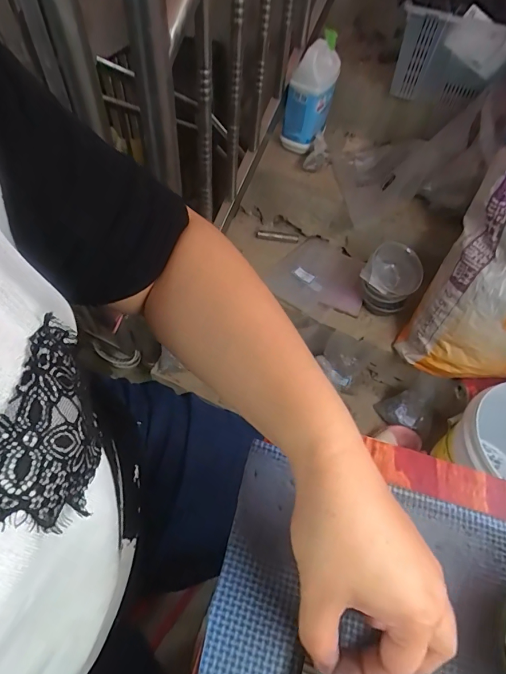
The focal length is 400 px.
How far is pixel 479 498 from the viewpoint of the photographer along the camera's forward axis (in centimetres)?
30.3

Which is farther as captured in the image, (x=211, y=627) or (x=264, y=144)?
(x=264, y=144)

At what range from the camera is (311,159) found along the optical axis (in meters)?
1.124

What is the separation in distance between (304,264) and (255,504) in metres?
0.998

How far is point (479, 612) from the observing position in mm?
255

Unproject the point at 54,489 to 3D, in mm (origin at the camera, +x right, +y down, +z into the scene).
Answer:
(-94, 73, 189)

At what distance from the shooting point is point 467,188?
0.916m

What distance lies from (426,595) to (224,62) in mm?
922

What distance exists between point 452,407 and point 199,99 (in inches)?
33.60

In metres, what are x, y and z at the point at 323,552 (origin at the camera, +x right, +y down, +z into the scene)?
(0.034, 0.106, 0.196)

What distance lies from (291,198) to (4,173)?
1.040 meters

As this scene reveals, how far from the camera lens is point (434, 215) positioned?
0.995m

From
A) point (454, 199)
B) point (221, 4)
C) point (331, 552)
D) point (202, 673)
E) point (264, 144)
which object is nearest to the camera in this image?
point (331, 552)

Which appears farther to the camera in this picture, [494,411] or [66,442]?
[494,411]

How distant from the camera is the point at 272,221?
1.218 m

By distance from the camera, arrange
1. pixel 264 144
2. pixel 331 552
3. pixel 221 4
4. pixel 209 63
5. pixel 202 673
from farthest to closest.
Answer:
pixel 264 144 → pixel 221 4 → pixel 209 63 → pixel 202 673 → pixel 331 552

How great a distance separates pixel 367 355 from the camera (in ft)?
3.304

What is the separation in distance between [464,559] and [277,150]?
3.637 feet

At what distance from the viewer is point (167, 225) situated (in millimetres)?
293

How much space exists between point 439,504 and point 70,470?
0.253m

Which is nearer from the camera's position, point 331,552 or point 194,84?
point 331,552

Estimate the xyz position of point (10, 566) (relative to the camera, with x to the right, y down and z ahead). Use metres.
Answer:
(-0.106, 0.101, 0.174)

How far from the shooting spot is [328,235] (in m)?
1.143
